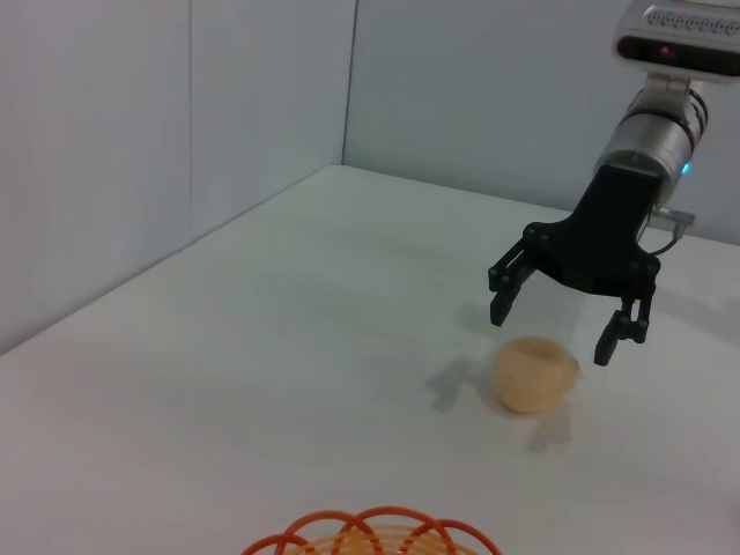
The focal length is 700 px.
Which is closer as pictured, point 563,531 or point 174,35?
point 563,531

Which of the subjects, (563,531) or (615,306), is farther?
(615,306)

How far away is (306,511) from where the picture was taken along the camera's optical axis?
0.400 meters

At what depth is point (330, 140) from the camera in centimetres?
95.6

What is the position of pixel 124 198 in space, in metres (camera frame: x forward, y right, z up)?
(0.583, -0.196, 0.068)

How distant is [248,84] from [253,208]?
5.86 inches

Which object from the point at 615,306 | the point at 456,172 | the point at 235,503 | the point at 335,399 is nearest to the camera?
the point at 235,503

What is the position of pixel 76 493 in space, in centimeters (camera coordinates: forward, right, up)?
(39.1, -15.7, -11.7)

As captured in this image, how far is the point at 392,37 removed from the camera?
925 mm

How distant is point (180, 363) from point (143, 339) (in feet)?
0.143

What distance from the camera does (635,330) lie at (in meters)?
0.456

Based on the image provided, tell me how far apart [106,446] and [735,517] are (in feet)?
1.278

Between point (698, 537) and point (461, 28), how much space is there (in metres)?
0.667

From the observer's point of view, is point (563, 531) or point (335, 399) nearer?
point (563, 531)

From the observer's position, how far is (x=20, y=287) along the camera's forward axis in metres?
0.504

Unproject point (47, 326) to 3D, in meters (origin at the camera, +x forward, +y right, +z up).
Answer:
(0.541, -0.239, -0.035)

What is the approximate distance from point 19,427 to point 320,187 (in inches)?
21.67

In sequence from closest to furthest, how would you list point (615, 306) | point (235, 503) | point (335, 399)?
point (235, 503)
point (335, 399)
point (615, 306)

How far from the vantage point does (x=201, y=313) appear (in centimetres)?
58.3

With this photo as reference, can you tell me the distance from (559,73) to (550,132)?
0.073 meters

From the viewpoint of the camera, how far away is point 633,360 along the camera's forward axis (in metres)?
0.607

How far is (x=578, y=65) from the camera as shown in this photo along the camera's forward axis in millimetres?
861

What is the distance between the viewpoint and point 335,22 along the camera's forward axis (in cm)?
87.3
